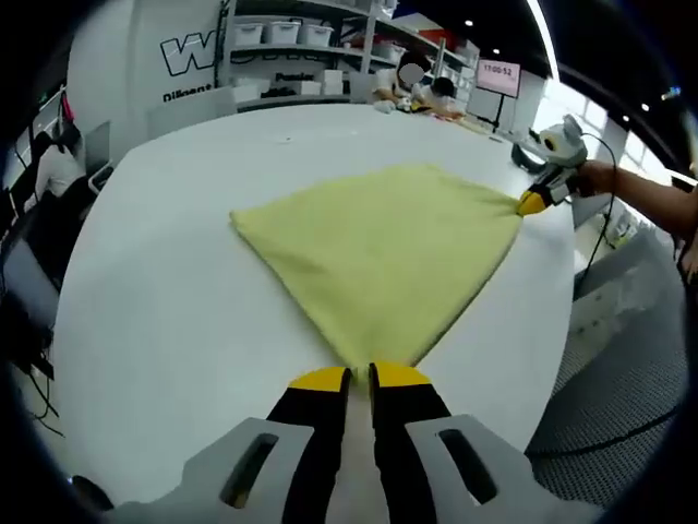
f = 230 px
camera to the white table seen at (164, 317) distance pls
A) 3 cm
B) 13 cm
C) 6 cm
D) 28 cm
B

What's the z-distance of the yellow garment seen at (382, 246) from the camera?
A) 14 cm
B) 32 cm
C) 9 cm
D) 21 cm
D

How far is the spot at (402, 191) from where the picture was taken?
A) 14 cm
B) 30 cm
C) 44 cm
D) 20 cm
B

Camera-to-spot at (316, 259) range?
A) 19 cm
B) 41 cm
A

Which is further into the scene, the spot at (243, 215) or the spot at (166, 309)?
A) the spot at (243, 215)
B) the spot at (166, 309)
A

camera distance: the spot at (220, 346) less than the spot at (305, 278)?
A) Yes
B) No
A

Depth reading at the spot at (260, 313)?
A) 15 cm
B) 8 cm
A

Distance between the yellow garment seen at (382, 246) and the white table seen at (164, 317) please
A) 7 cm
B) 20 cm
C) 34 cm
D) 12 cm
B

